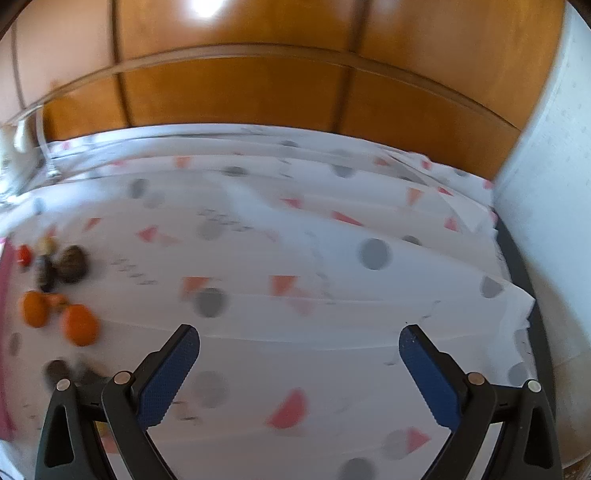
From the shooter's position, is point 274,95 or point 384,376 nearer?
point 384,376

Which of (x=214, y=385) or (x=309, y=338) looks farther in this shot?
(x=309, y=338)

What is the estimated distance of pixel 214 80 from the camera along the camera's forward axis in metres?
0.304

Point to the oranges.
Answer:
(80, 325)

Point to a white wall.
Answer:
(562, 199)

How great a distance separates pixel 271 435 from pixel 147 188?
317 mm

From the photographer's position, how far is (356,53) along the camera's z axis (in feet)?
0.880

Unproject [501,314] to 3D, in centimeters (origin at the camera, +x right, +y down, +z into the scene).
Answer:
(21.8, 7.5, 18.1)

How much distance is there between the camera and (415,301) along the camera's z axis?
0.714 ft

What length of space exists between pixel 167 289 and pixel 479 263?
380mm

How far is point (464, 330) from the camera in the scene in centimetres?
20.1

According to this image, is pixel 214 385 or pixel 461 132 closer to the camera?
pixel 214 385

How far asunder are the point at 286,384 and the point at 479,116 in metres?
0.497

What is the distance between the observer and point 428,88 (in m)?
0.292

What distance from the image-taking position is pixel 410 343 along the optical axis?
0.090 m

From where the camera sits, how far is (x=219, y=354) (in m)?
0.181

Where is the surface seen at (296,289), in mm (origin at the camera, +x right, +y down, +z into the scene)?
(1, 46, 225)

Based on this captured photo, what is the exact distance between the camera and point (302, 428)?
148 millimetres

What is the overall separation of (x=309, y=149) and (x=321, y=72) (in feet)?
0.413
